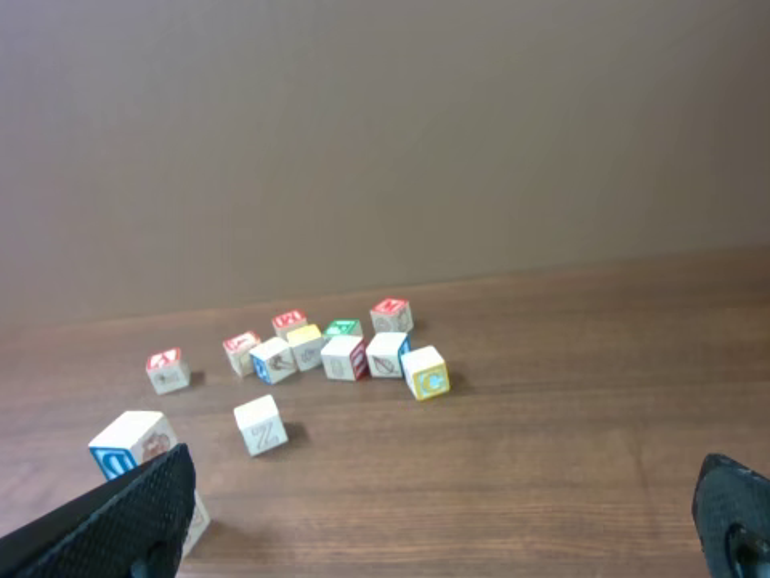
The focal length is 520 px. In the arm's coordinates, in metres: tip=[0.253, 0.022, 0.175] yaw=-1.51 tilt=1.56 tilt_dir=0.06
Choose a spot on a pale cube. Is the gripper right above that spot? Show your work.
Pale cube: pixel (390, 344)
Going straight down, the gripper lands: below the picture
Gap right in the picture: about -0.075 m
Gap up in the picture: about 0.330 m
Picture right, in the arm's axes = (cos(yaw), sin(yaw)) = (cos(-1.51), sin(-1.51)) = (0.061, -0.998)
Picture up, in the arm's axes = (-sin(yaw), cos(yaw)) = (0.998, 0.061)
Move = gap right * picture right + gap up * picture up = -0.075 * (0.061, -0.998) + 0.330 * (0.998, 0.061) = (0.325, 0.095) m
Goal = tip + move = (0.253, 0.022) + (0.325, 0.095) = (0.578, 0.117) m
Length of the move = sqrt(0.325^2 + 0.095^2) = 0.339 m
Lined up (within 0.02 m)? 0.339 >= 0.02, so no
